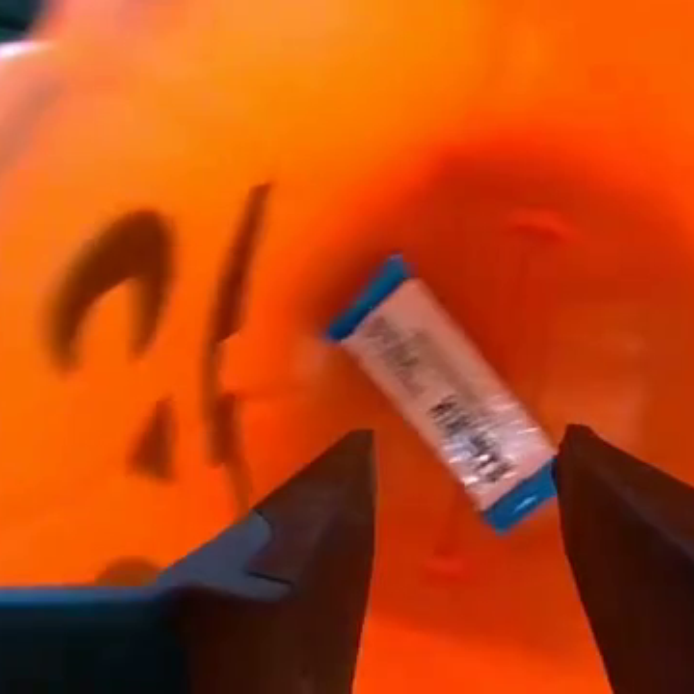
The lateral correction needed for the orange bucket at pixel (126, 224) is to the left.
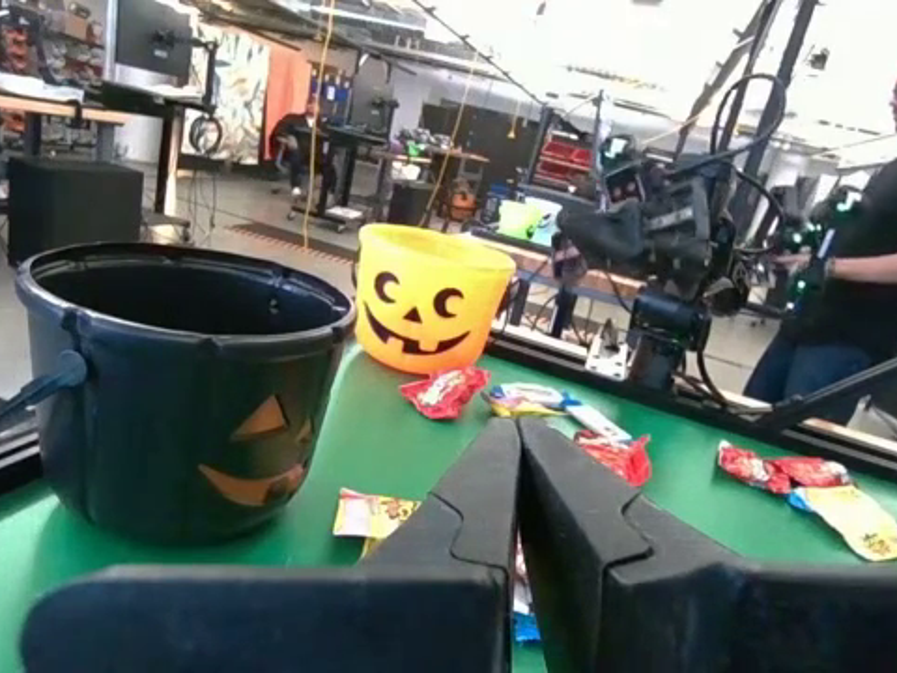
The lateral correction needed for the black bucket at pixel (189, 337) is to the left.
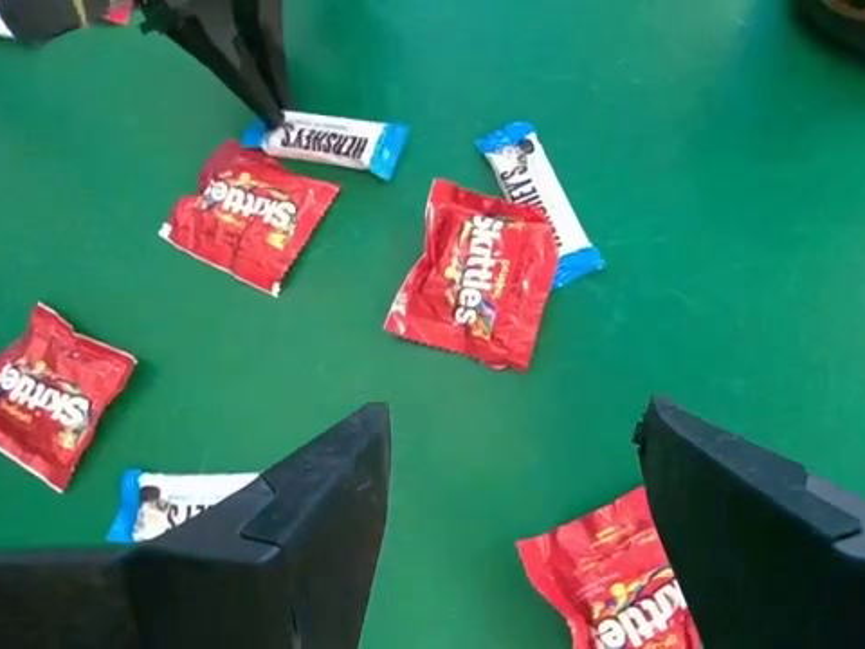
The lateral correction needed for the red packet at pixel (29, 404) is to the left.
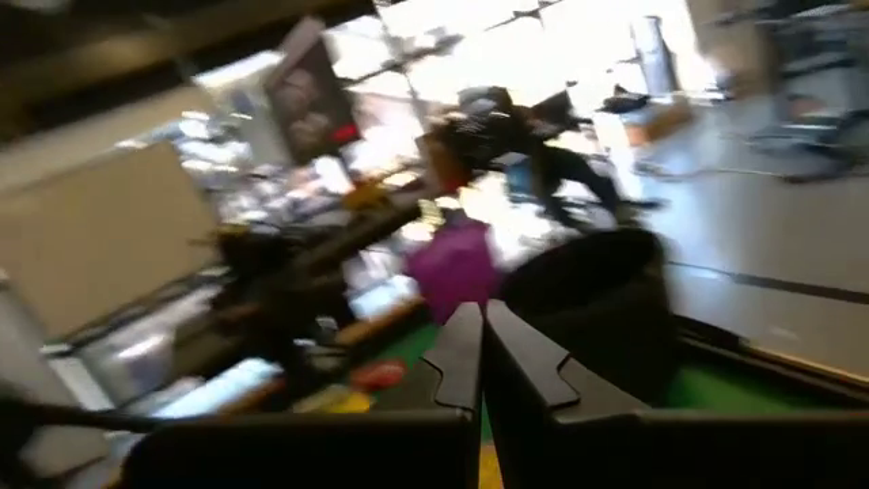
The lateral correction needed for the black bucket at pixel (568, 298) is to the right.
